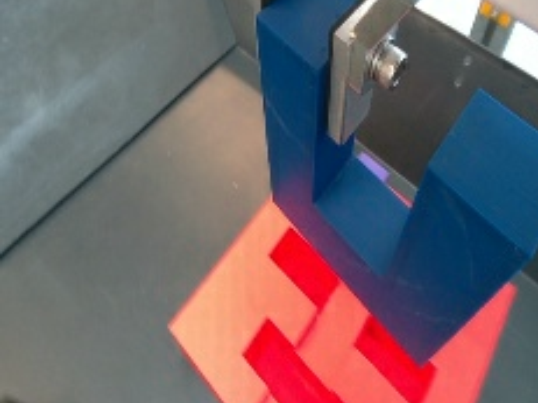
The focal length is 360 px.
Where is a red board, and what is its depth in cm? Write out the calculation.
Position in the image: (289, 352)
Opposite edges: (188, 303), (474, 402)
Apparent size = √((474 − 188)² + (402 − 303)²) = 303 px
Physical size ≈ 25.3 cm
Depth = focal length × physical size ÷ apparent size = 360 × 25.3 ÷ 303 = 30.1 cm
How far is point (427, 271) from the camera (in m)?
0.134
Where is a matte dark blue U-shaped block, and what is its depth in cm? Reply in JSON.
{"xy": [490, 194], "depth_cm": 10.3}
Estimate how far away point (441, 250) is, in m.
0.121
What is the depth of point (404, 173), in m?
0.479
